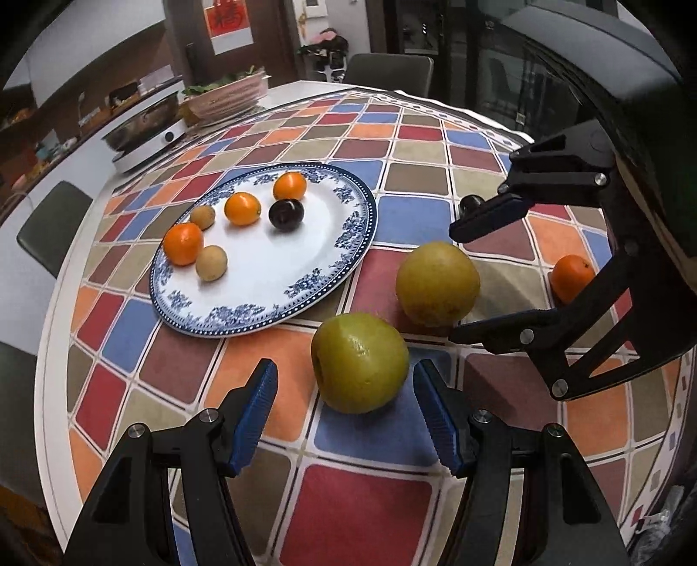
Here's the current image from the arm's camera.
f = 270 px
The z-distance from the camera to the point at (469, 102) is 107 centimeters.
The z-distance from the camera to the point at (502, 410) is 12 centimeters.
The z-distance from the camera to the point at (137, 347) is 17 centimeters.
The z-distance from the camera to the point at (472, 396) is 13 centimeters.
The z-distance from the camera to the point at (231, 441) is 7 centimeters.
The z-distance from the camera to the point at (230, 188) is 27 centimeters.
